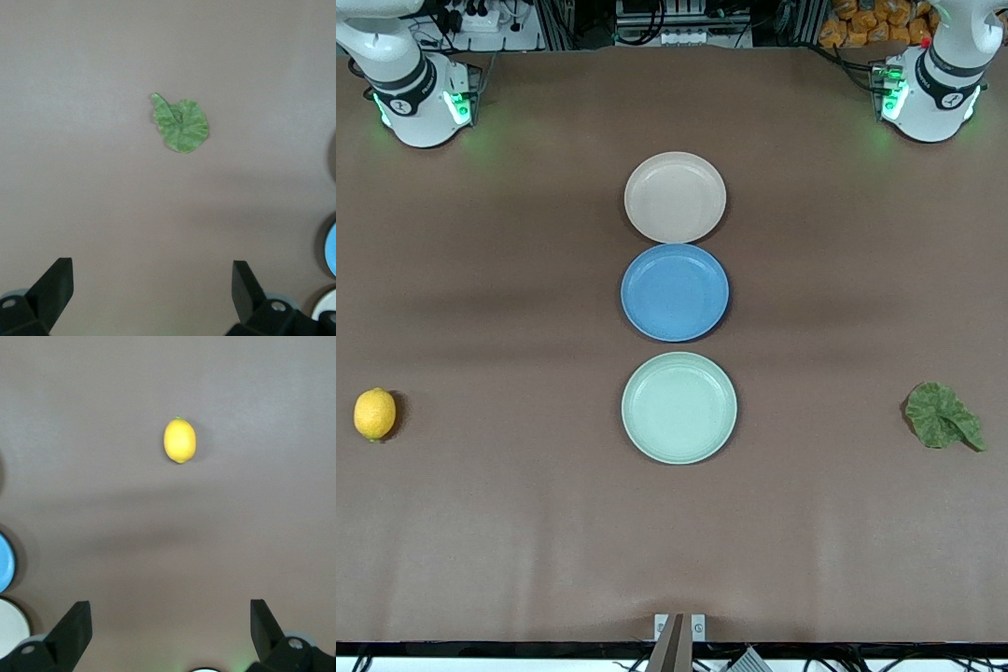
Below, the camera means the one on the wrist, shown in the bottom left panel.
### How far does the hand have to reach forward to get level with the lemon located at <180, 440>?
0.382 m forward.

